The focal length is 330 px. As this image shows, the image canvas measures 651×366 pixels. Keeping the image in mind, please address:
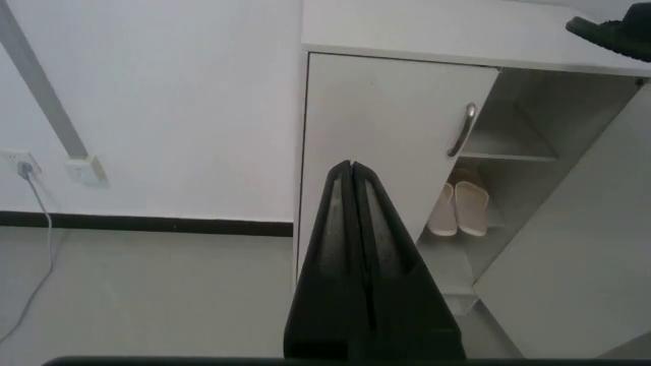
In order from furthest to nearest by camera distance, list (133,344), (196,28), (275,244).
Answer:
(275,244) → (133,344) → (196,28)

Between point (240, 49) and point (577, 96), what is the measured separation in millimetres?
500

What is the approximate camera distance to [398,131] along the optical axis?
36.9 cm

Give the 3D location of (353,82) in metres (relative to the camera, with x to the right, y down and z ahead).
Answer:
(0.029, -0.100, 0.323)

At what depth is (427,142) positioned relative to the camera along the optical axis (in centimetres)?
38.2

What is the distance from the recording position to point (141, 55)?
52.1cm

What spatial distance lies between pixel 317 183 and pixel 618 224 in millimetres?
388

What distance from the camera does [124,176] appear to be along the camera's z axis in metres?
0.696

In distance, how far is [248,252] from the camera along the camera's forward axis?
80.9 cm

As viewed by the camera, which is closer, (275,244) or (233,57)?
(233,57)

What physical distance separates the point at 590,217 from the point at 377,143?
0.324m

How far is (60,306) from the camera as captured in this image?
2.260 feet

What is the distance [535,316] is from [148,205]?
2.661 feet

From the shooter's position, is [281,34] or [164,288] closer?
[281,34]

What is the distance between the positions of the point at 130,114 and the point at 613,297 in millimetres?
804

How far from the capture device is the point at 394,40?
31.4cm

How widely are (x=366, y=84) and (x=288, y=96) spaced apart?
0.278 m

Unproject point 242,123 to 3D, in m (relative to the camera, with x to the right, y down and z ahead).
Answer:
(-0.150, -0.116, 0.613)

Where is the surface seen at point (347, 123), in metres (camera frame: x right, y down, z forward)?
(0.025, -0.067, 0.357)

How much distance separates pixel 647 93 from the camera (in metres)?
0.368

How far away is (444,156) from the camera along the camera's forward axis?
399 mm

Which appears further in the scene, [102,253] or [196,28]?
[102,253]

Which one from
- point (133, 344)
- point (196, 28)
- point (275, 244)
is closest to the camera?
point (196, 28)
